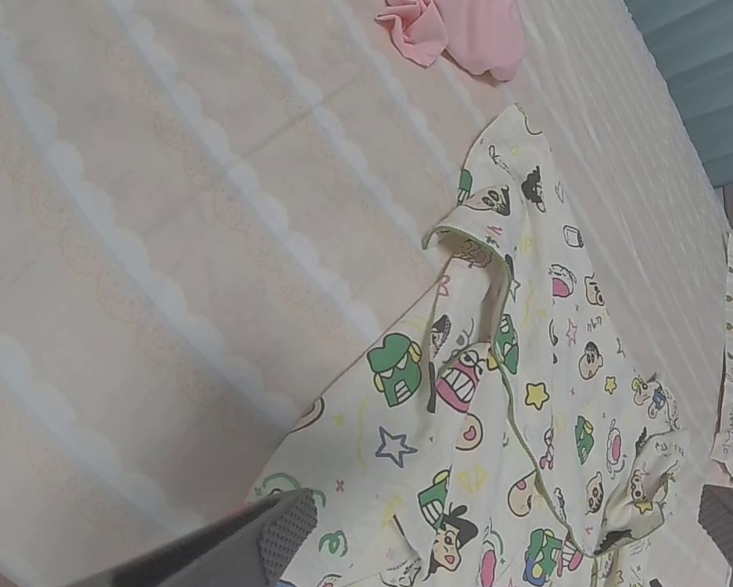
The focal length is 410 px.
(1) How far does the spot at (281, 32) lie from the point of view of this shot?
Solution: About 265 mm
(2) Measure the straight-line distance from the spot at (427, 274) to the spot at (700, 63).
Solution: About 1464 mm
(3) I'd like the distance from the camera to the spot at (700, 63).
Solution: About 944 mm
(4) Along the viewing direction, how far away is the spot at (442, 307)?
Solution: About 271 mm
